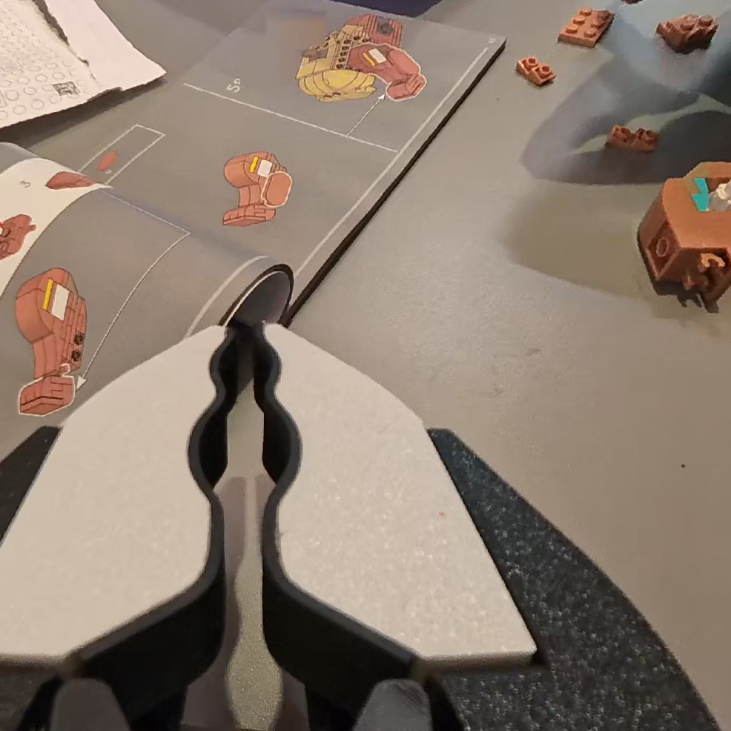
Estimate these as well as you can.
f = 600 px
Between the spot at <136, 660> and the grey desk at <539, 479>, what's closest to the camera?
The spot at <136, 660>.
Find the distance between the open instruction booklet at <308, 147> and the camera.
~25.7 cm.
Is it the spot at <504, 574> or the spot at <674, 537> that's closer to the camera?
The spot at <504, 574>.
